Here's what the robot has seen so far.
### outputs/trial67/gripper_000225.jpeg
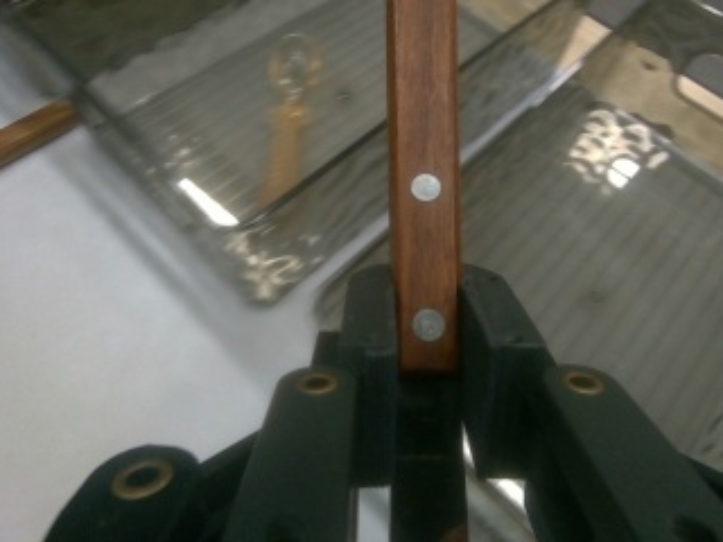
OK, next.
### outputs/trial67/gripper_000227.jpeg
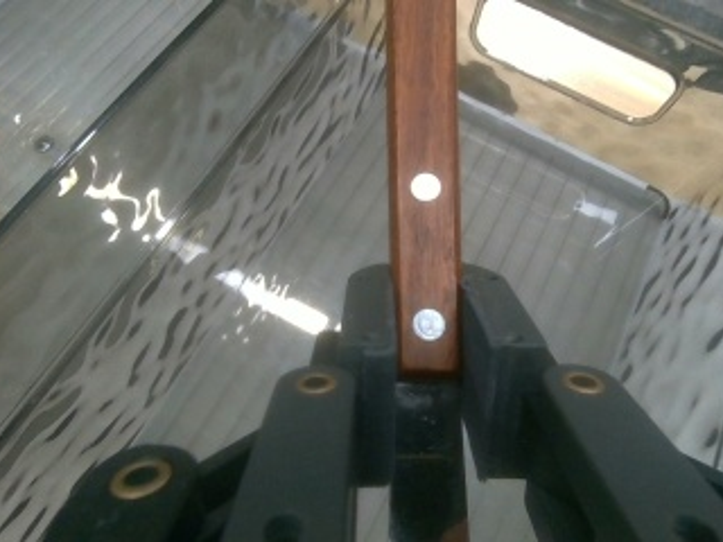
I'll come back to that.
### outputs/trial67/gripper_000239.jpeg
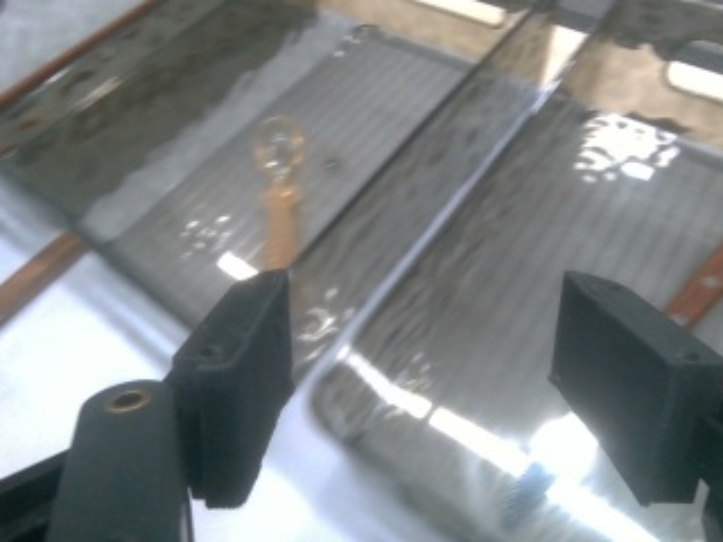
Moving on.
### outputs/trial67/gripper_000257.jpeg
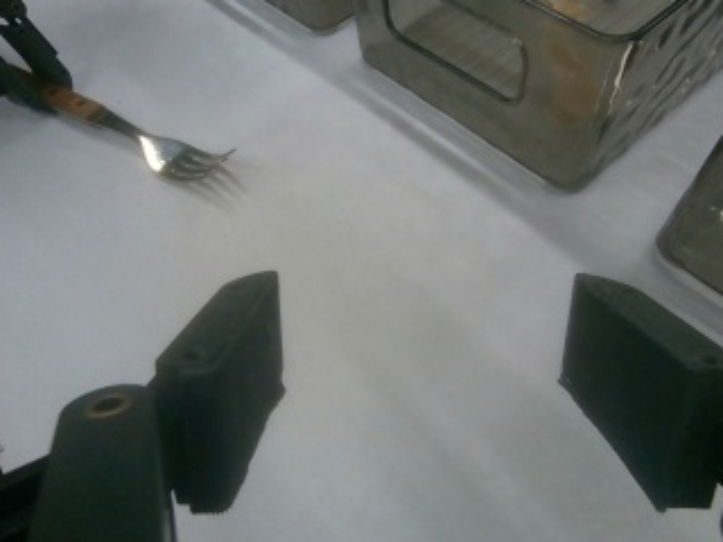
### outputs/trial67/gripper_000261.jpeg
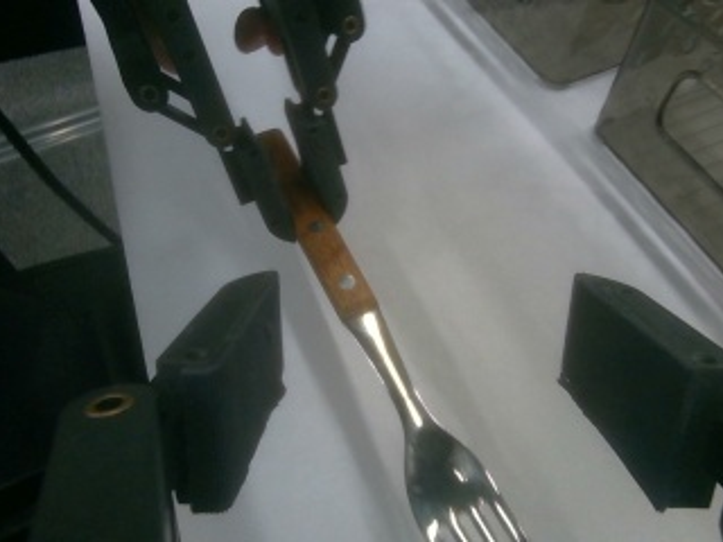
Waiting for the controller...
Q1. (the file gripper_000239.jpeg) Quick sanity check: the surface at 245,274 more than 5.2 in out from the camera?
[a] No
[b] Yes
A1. b

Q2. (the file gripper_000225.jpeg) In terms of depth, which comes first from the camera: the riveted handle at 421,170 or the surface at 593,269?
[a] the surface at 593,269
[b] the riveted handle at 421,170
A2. b

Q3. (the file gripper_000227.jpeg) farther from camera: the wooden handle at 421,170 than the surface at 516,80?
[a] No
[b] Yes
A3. a

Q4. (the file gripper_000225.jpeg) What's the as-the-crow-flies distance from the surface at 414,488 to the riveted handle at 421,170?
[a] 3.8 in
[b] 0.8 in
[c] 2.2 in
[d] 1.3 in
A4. c

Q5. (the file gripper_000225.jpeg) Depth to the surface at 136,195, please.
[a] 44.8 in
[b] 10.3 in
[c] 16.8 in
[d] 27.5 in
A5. b

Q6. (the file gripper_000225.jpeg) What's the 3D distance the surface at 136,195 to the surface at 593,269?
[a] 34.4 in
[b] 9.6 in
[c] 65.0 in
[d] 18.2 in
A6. b

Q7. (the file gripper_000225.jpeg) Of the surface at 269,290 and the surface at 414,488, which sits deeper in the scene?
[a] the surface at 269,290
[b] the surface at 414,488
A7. a

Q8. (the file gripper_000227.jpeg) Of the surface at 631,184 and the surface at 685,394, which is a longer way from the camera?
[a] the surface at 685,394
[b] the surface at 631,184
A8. b

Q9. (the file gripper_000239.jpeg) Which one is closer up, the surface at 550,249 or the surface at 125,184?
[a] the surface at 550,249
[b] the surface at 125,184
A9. a

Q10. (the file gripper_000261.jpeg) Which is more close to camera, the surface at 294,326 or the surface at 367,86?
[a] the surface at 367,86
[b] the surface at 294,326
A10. b

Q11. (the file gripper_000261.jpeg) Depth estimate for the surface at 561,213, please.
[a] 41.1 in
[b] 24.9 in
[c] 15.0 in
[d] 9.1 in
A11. d

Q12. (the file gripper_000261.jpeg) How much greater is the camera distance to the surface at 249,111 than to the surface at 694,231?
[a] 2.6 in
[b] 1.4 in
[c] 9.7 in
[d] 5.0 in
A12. a

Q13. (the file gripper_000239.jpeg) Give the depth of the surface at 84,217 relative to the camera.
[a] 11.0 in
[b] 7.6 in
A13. a

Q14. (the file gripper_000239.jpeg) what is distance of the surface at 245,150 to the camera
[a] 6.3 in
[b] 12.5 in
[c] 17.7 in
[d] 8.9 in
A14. b

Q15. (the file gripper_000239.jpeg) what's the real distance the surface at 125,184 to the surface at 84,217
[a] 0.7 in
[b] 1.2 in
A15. b

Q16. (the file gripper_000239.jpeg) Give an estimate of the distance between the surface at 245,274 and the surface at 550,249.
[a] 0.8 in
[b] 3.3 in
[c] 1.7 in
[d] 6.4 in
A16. d

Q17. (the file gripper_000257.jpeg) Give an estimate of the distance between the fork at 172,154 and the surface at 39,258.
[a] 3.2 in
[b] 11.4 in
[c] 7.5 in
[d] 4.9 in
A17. a

